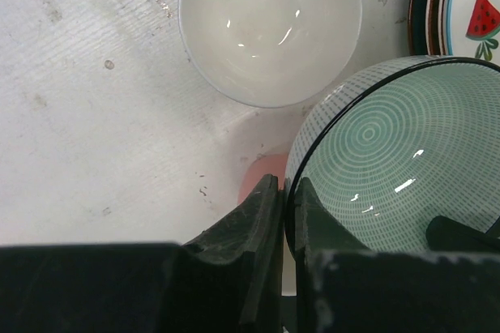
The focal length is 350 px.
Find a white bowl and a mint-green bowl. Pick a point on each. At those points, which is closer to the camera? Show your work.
White bowl: pixel (271, 8), depth ≈ 28.1 cm
Mint-green bowl: pixel (411, 150), depth ≈ 18.2 cm
Compare the depths: 18.2 < 28.1
Answer: mint-green bowl
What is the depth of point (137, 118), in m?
0.284
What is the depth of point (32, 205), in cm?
28.7
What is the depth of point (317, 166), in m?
0.162
